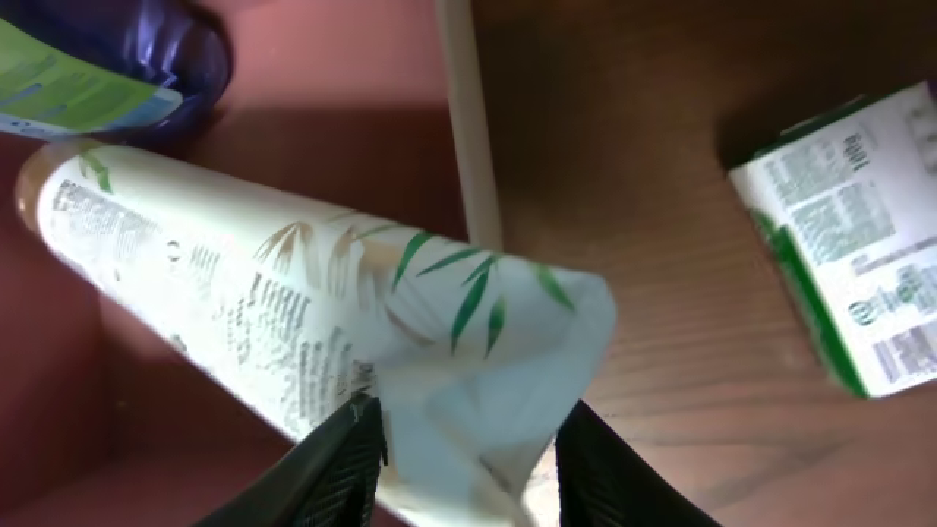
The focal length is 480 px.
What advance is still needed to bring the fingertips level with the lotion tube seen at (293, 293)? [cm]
2.1cm
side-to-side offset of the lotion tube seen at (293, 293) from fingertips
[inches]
1.5in to the left
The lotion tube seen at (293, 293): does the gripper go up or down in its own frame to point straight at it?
up
